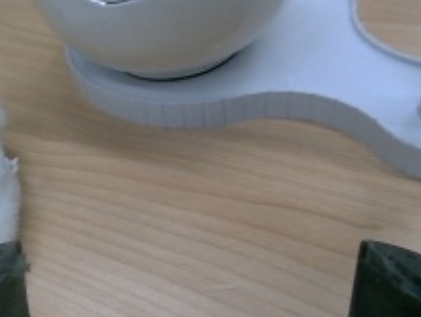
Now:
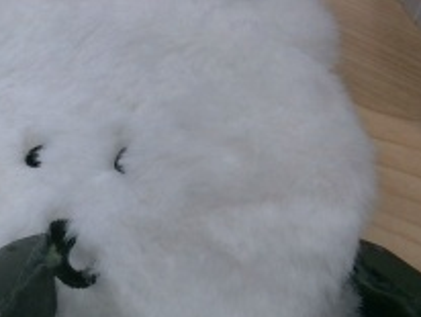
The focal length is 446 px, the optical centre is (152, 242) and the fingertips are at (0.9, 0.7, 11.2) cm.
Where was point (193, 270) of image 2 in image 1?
out of view
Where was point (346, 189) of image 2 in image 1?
out of view
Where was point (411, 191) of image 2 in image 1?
[58, 175]
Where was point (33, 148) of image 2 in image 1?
out of view
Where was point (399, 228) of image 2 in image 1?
[49, 194]
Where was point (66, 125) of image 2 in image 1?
out of view
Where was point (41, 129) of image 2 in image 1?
out of view
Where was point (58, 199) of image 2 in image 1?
out of view
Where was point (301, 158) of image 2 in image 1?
out of view
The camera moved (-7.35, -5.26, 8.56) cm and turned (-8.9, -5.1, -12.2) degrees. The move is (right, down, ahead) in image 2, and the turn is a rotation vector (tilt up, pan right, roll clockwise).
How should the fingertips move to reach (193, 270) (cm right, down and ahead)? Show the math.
In image 1: out of view, so can't triangulate
Depth by eye ≈ 8.2 cm
Right of the camera = (x − centre x) × depth ÷ focal length = (193 − 152) × 8.2 ÷ 446 = 0.8 cm
Down from the camera = (y − centre y) × depth ÷ focal length = (270 − 242) × 8.2 ÷ 446 = 0.5 cm
From the fingertips = (right, down, depth) − fingertips = (0.8, 0.5, 8.2) − (0.9, 0.7, 11.2) = (-0.1, -0.2, -3.0) cm
Would the fingertips close on that exact spot? maybe
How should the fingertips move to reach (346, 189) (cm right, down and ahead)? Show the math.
In image 1: out of view, so can't triangulate
Depth by eye ≈ 8.7 cm
Right of the camera = (x − centre x) × depth ÷ focal length = (346 − 152) × 8.7 ÷ 446 = 3.8 cm
Down from the camera = (y − centre y) × depth ÷ focal length = (189 − 242) × 8.7 ÷ 446 = -1.0 cm
From the fingertips = (right, down, depth) − fingertips = (3.8, -1.0, 8.7) − (0.9, 0.7, 11.2) = (2.9, -1.7, -2.5) cm
Would the fingertips close on that exact spot? no
